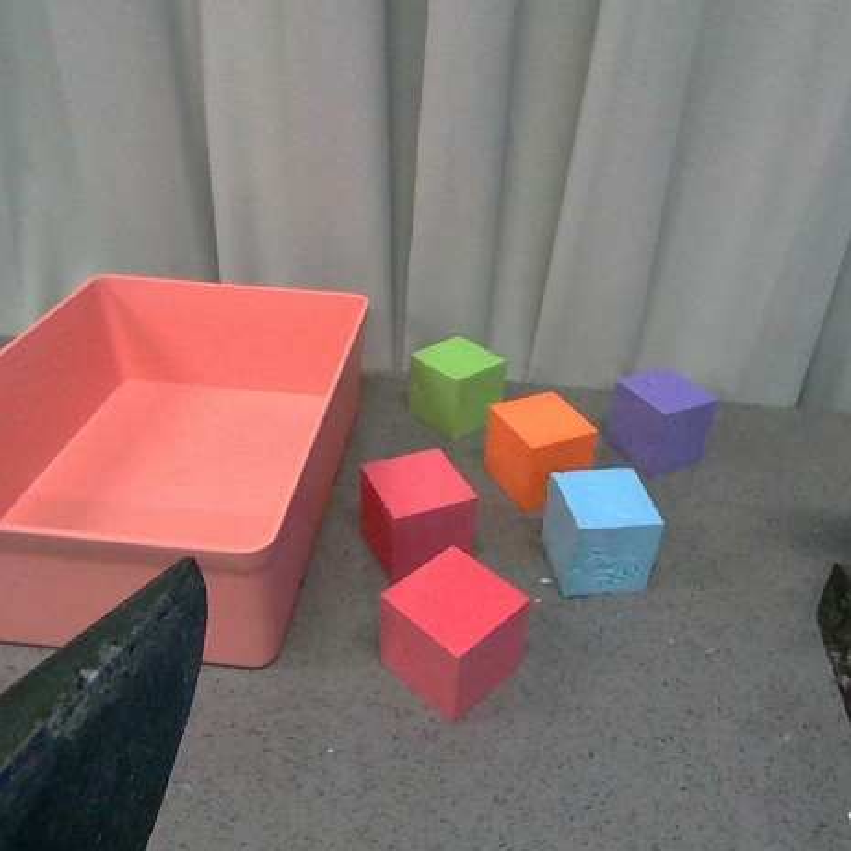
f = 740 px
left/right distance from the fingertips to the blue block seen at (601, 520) 9.3 cm to the right, more or less.
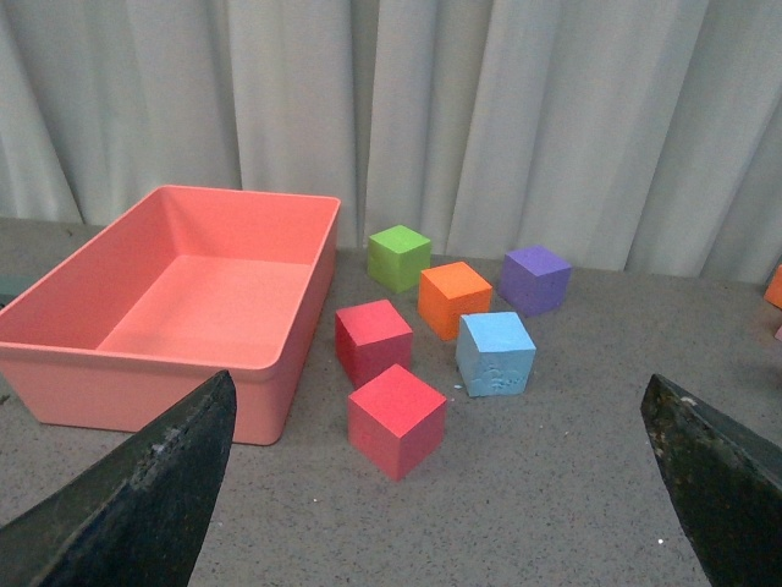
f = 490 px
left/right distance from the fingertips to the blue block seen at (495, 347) 9.1 cm to the right, more or less.
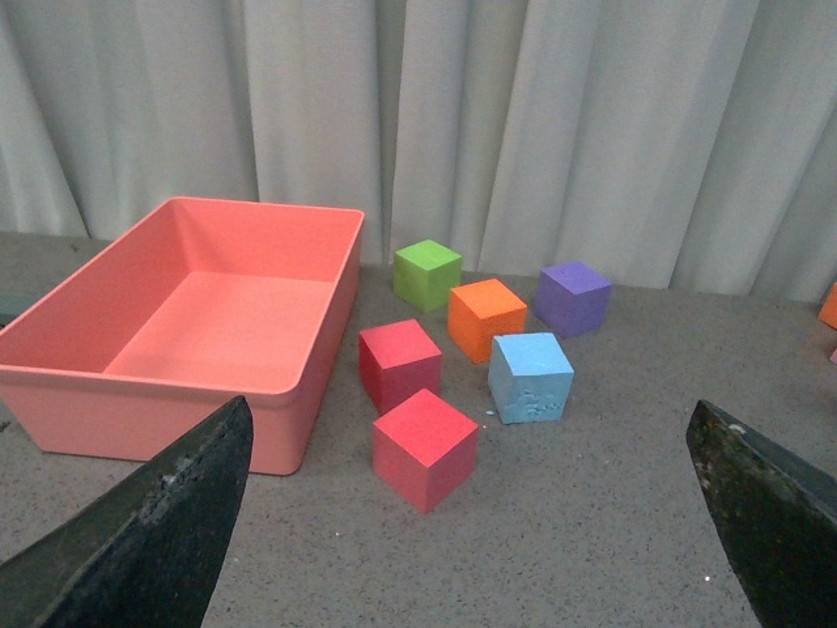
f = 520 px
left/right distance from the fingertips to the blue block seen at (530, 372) 9.0 cm to the right, more or less.
